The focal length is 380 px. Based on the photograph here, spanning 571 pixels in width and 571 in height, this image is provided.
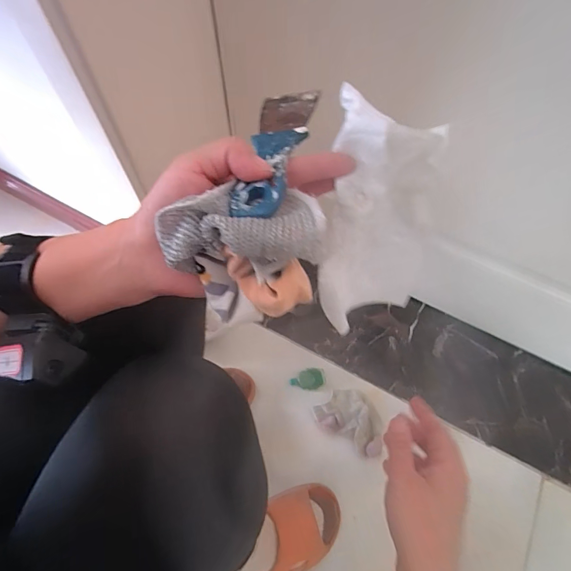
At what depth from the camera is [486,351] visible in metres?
0.727

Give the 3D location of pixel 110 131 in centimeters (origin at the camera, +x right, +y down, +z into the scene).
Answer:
(-20.1, -17.6, 43.3)

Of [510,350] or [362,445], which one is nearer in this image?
[362,445]

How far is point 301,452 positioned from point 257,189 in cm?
55.2

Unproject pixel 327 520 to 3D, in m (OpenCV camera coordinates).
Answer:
(0.062, 0.350, 0.564)

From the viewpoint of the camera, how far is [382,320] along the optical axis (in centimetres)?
74.8

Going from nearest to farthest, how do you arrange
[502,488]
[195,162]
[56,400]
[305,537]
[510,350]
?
[195,162]
[56,400]
[305,537]
[502,488]
[510,350]

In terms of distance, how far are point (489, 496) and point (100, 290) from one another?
2.240ft

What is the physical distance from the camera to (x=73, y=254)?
236 mm

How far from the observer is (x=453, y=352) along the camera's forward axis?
0.725 m

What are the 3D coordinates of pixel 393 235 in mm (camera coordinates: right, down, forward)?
(80, -38, 282)

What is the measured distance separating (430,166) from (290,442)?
1.778 ft

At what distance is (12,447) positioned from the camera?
1.183 ft

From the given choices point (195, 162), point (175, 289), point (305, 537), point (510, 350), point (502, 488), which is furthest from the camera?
point (510, 350)

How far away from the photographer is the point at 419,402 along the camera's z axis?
0.351 meters

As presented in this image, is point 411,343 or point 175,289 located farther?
point 411,343

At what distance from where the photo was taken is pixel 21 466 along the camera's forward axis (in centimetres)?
35.4

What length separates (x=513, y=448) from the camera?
0.645 meters

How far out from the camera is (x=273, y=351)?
0.720 m

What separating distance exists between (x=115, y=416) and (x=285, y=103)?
265 mm

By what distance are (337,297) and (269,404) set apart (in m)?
0.436

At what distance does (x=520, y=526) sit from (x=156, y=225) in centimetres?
71.6

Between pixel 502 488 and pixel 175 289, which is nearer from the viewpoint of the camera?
pixel 175 289
